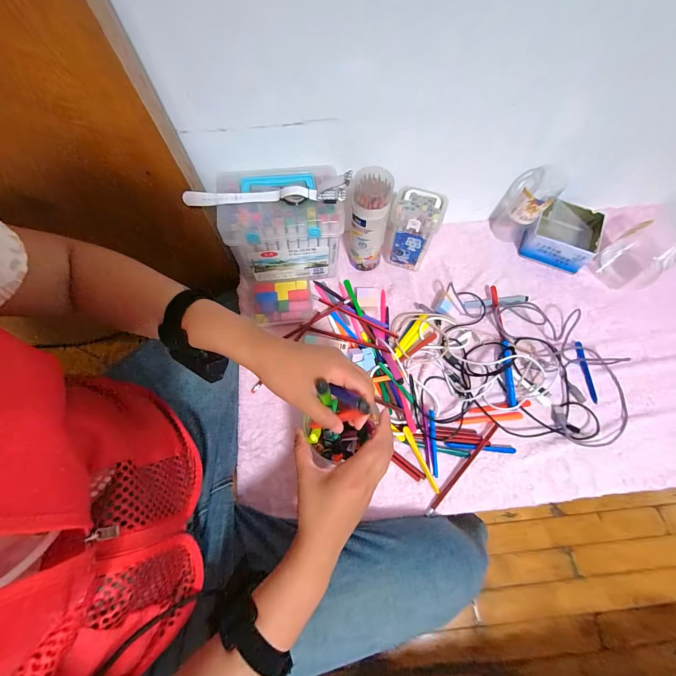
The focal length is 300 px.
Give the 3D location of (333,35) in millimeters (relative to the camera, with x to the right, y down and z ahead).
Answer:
(-5, -303, 298)

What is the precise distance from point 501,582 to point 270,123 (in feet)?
3.847

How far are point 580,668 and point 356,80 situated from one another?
4.398 feet

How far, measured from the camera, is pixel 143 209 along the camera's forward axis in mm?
460

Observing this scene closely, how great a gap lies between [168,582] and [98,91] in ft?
1.786

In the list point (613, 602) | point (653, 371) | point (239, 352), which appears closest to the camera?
point (239, 352)

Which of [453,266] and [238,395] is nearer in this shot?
[238,395]

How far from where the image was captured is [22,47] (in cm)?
29.5

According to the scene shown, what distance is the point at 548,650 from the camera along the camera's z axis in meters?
0.779

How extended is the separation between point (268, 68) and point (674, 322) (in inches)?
31.06

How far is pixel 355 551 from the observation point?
1.263 ft

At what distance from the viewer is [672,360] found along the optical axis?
0.527m

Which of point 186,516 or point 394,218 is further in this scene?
point 394,218

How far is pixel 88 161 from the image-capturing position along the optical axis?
15.60 inches

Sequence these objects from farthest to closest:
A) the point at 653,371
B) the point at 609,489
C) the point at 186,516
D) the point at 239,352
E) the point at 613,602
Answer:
the point at 613,602
the point at 653,371
the point at 609,489
the point at 186,516
the point at 239,352

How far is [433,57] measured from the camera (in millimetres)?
339

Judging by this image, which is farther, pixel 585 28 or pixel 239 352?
pixel 585 28

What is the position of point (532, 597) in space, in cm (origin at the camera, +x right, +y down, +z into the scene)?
(51.9, 69.1, 79.2)

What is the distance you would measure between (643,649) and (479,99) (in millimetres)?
1308

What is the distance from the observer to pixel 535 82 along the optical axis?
40.6cm

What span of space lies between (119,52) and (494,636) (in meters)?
1.303

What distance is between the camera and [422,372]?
525mm

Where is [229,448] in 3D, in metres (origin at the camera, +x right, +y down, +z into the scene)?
(-0.170, 0.172, 0.463)
